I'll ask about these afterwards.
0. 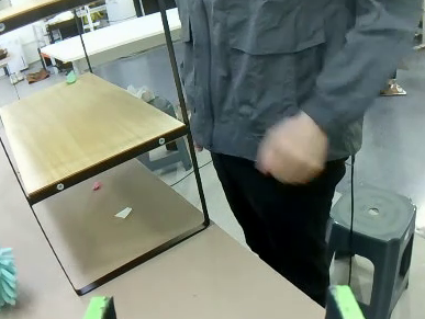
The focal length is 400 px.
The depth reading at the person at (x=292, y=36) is 56 centimeters.
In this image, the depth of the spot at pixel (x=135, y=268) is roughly 50 centimeters.
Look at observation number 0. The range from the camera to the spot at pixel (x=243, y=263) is 48 centimeters.
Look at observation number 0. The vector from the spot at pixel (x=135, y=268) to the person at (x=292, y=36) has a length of 40 centimeters.
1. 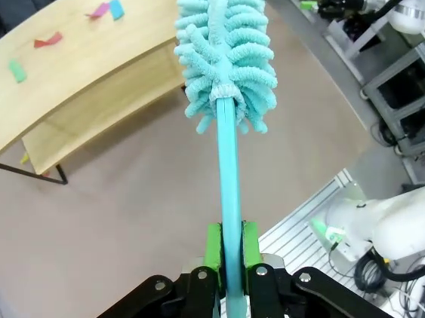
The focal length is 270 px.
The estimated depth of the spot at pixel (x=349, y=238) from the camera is 76 centimeters.
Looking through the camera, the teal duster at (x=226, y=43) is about 14 centimeters away.
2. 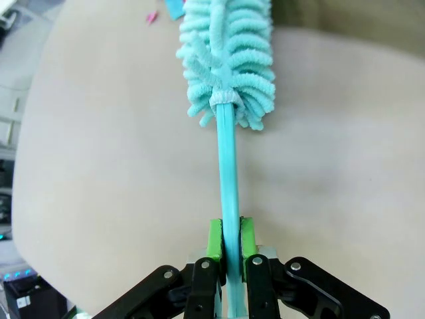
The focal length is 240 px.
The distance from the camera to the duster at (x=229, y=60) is 14 centimeters.
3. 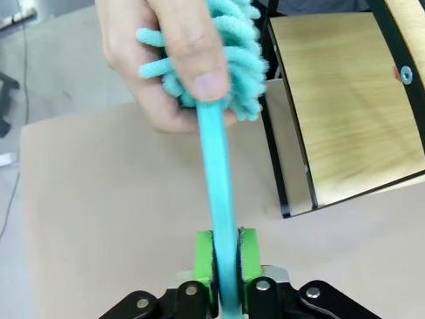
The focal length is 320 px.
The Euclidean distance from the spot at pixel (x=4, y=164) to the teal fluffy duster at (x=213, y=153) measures 164 centimeters.
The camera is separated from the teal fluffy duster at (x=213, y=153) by 13 centimeters.
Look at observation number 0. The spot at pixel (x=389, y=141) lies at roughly 220 centimeters from the camera.
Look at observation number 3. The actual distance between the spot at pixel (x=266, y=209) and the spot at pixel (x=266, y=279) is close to 32 centimeters.
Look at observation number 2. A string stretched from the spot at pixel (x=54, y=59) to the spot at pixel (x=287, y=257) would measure 47 centimeters.
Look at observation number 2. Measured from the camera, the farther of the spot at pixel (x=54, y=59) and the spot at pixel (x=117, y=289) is the spot at pixel (x=54, y=59).
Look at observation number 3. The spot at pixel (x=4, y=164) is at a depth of 137 centimeters.
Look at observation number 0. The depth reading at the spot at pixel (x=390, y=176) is 191 centimeters.
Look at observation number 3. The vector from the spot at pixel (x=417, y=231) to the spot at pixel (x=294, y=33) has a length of 35 centimeters.
